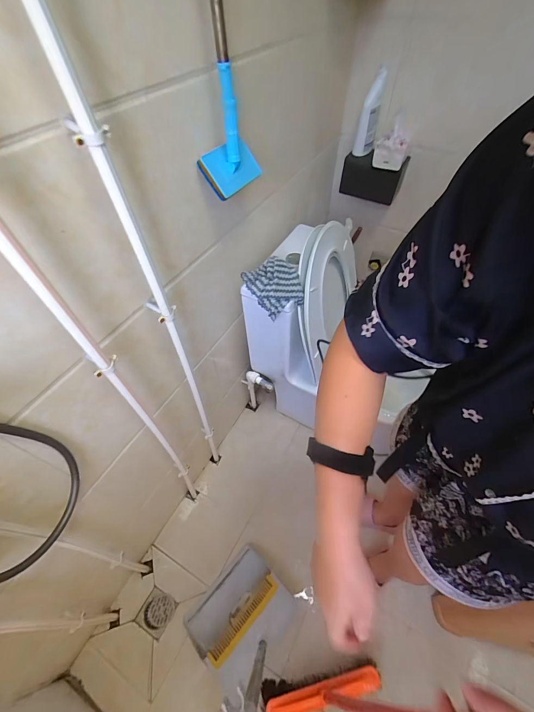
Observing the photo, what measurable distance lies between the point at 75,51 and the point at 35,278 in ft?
0.905

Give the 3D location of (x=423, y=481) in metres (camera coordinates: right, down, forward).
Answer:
(0.323, 0.260, 0.632)

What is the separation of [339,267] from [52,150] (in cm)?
76.5

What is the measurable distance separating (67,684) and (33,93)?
1384 mm

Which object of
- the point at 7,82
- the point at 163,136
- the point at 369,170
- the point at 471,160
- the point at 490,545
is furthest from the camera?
the point at 369,170

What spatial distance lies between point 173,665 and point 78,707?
0.829 feet

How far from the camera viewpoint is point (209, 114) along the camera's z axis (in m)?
0.529

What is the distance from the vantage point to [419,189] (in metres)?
1.092

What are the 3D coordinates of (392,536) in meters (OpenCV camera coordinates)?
(0.455, 0.653, 1.106)

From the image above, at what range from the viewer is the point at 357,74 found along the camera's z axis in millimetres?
821

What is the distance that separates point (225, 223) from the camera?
28.94 inches

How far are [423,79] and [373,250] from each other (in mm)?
568

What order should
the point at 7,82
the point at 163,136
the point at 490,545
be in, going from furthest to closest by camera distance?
the point at 163,136 > the point at 490,545 > the point at 7,82

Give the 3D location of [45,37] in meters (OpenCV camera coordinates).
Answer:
(-0.211, -0.304, 0.292)

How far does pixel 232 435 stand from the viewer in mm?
1355

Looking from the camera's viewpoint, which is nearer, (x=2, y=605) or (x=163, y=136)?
(x=163, y=136)

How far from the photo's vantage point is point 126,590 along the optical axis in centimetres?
102.2

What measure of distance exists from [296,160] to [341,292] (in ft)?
1.523

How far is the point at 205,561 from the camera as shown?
3.523 feet

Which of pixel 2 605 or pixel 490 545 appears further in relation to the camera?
pixel 2 605

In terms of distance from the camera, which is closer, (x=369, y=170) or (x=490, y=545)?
(x=490, y=545)

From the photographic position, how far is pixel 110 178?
39.4 centimetres

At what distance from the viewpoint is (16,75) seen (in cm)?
32.2
